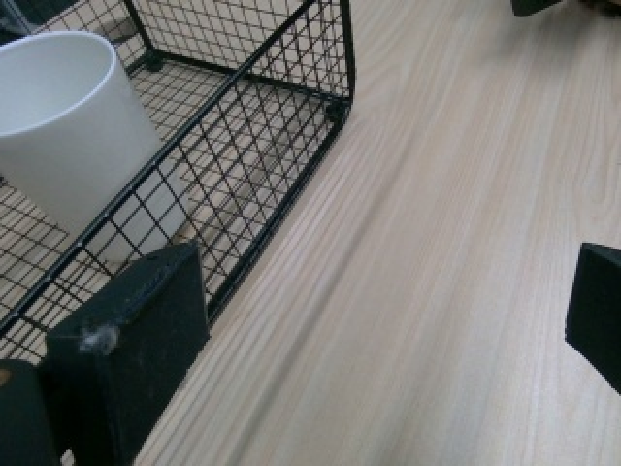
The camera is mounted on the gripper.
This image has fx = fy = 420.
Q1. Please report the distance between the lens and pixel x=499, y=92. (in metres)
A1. Depth: 0.310 metres.

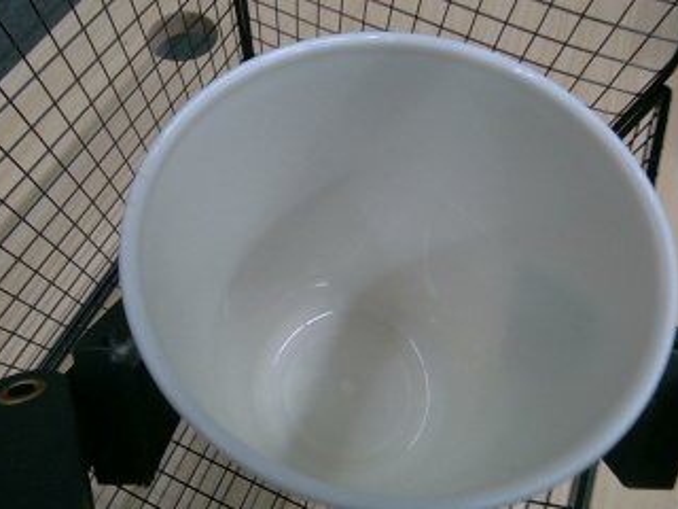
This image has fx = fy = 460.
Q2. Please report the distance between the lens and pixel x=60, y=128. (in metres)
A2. Depth: 0.281 metres.

